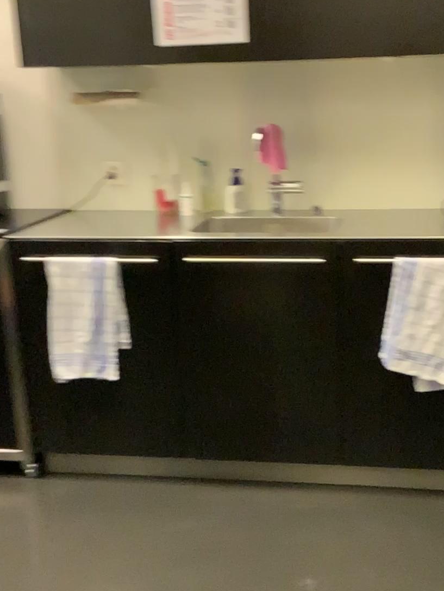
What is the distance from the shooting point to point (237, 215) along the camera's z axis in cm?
325

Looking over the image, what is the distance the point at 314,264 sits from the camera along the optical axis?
8.99ft

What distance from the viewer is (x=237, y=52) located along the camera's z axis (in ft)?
9.51

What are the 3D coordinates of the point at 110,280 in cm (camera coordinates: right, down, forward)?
(-36, -5, 287)

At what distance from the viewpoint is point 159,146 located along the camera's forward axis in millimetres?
3372

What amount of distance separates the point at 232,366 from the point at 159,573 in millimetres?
737

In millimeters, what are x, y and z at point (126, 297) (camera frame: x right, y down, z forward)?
(-315, 7, 2901)

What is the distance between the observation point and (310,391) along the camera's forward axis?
2.88m

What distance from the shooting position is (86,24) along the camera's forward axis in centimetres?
297

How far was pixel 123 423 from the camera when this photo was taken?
3043 mm

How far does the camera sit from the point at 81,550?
8.68ft

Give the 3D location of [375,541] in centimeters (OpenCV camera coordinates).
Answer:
(47, 76, 262)

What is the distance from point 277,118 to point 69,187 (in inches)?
34.1

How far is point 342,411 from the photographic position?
113 inches

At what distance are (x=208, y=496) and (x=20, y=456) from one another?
71 cm
